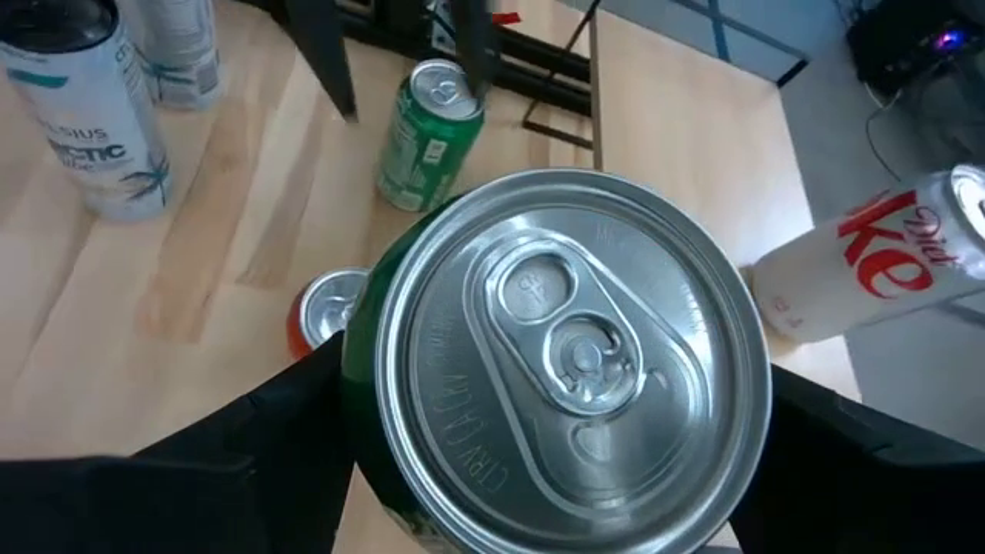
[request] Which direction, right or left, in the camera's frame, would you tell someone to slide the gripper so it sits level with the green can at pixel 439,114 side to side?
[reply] Left.
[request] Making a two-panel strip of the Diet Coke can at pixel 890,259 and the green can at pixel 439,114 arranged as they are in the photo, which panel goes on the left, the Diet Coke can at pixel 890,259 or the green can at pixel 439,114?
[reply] The green can.
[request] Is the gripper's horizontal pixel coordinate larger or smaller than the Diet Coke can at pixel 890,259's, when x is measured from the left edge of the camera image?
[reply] Smaller.
